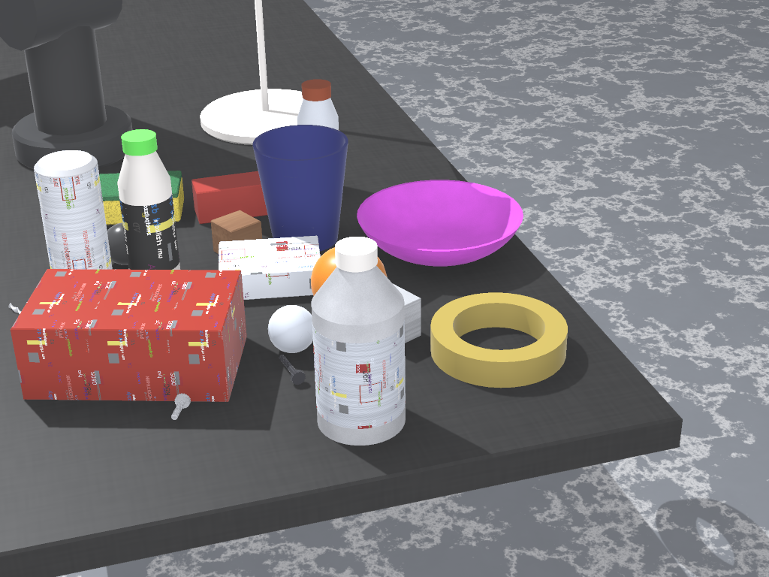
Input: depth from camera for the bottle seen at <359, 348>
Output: Judging by eye, the bottle seen at <359, 348> is 868 millimeters from the camera.
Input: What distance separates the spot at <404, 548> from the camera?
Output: The spot at <404, 548> lies at roughly 1837 millimeters from the camera.
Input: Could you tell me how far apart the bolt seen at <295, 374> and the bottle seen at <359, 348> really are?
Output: Straight-line distance, the bolt seen at <295, 374> to the bottle seen at <359, 348>: 123 millimeters.
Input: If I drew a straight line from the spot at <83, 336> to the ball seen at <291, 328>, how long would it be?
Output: The straight-line distance between the spot at <83, 336> and the ball seen at <291, 328> is 165 millimeters.
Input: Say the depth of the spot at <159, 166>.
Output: The estimated depth of the spot at <159, 166> from the camera is 1084 millimeters.
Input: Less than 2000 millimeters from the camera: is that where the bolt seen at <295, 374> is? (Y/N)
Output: Y
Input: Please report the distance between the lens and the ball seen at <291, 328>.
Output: The camera sees the ball seen at <291, 328> at a depth of 998 millimeters.
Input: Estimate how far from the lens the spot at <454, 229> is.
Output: From where the picture was taken, the spot at <454, 229> is about 1213 millimeters away.
